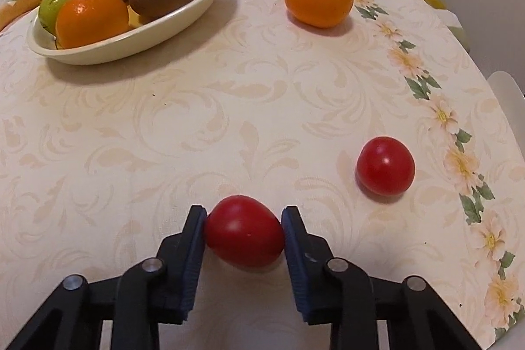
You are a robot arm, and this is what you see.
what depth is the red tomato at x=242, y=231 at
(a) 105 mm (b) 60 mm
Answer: a
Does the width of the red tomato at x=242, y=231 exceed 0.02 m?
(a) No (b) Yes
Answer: b
